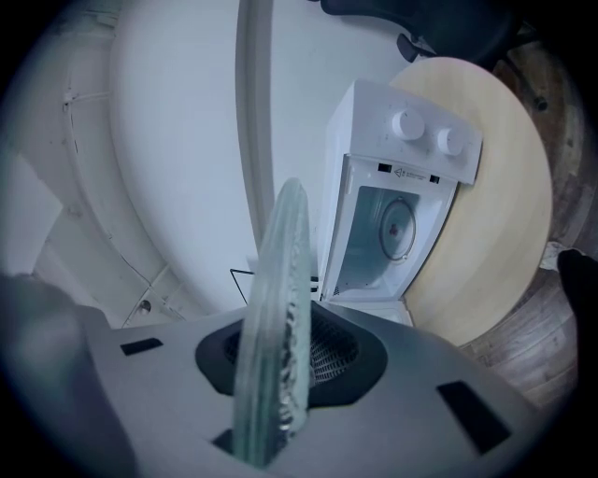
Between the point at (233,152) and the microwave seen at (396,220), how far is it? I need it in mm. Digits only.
887
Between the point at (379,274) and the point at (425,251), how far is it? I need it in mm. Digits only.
187
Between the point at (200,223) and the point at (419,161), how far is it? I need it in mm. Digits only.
1389
